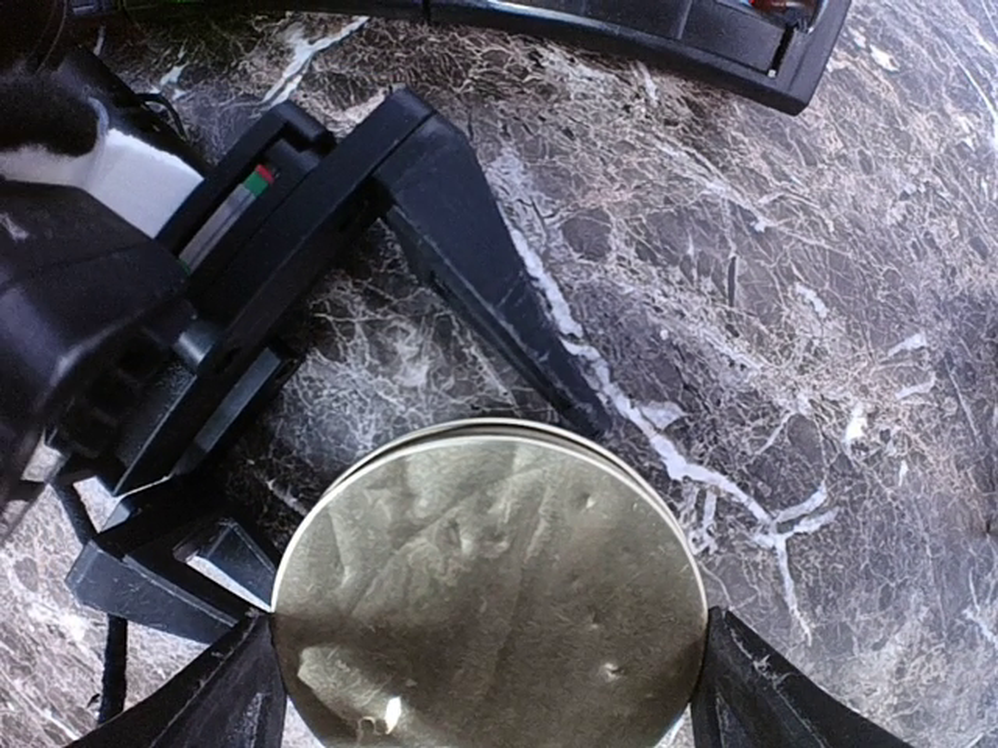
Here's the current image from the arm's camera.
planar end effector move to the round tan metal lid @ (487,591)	0.0 cm right, 1.7 cm up
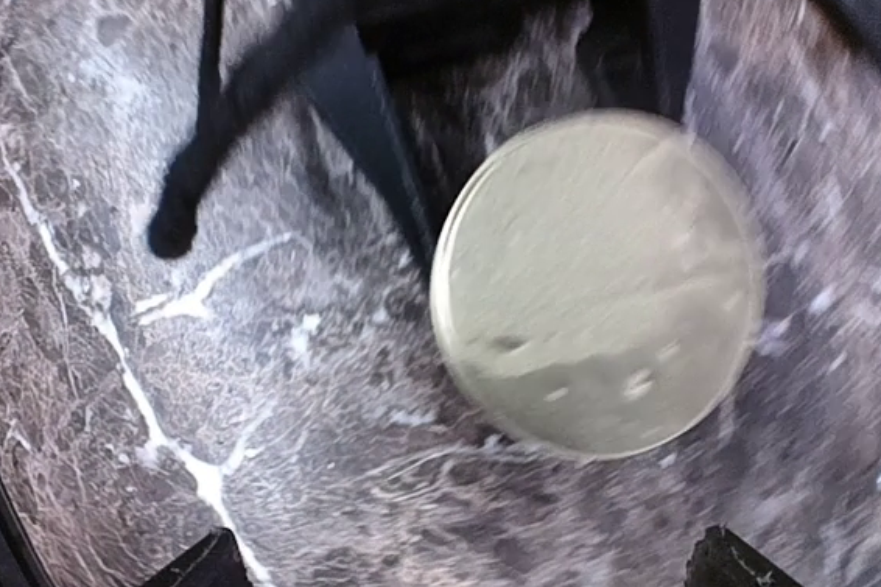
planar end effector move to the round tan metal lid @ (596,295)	2.9 cm right, 3.7 cm up
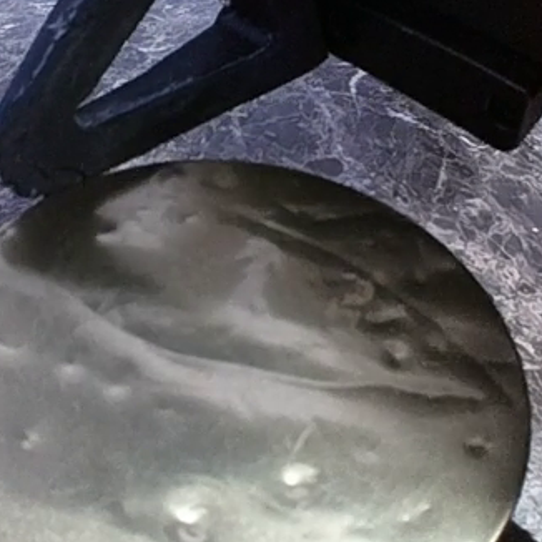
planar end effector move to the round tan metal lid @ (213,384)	0.1 cm left, 4.1 cm up
